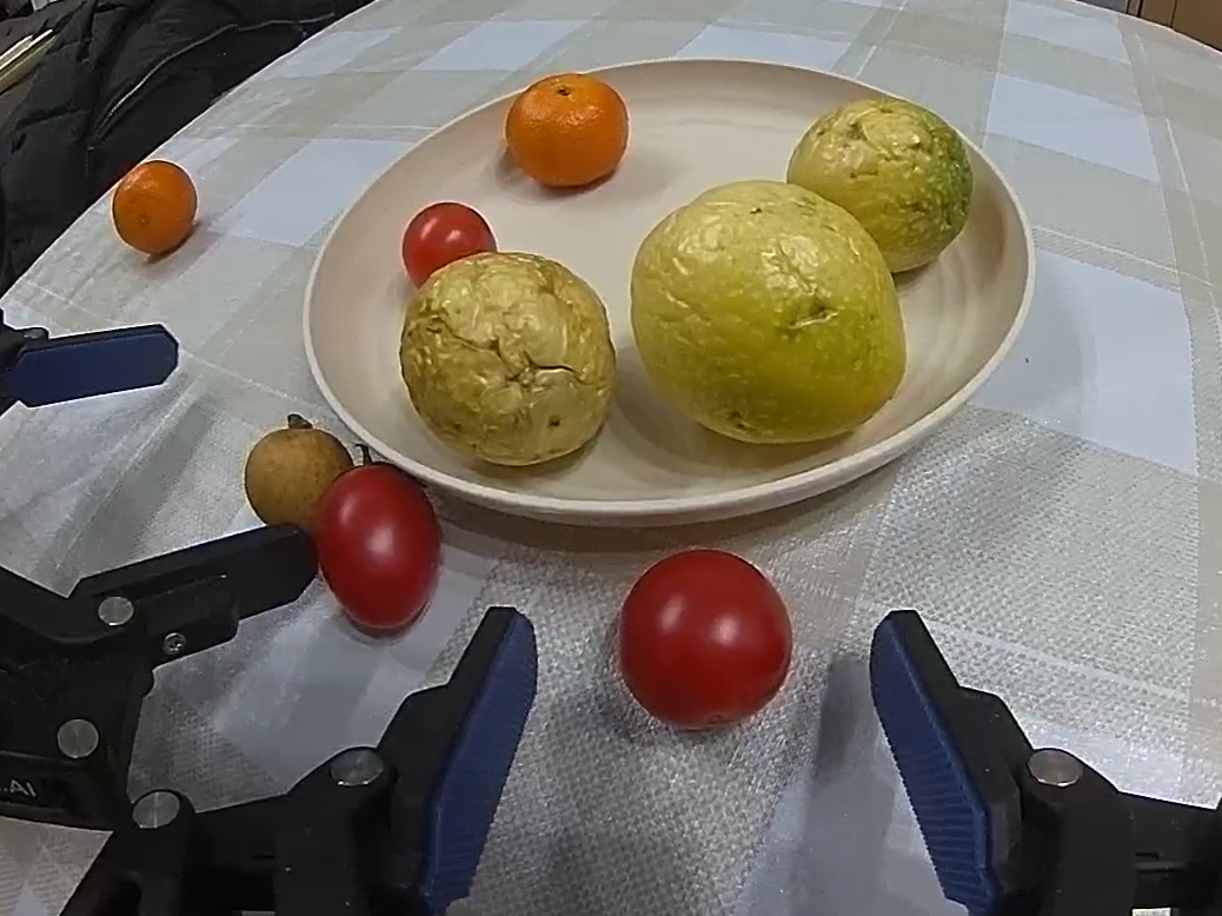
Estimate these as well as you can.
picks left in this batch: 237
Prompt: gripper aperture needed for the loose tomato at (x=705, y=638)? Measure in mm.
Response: 29 mm.

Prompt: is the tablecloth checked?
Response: Yes, the tablecloth has a checked pattern.

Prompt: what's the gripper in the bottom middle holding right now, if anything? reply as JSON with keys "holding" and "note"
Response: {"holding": null, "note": "jaws are open on either side of a round red tomato, not gripping it"}

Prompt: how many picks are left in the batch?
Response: There are 237 picks left in the batch.

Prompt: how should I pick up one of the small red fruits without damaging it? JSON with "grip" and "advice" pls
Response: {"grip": "gentle", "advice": "close slowly around the middle and stop at light contact, since the skin can split if squeezed"}

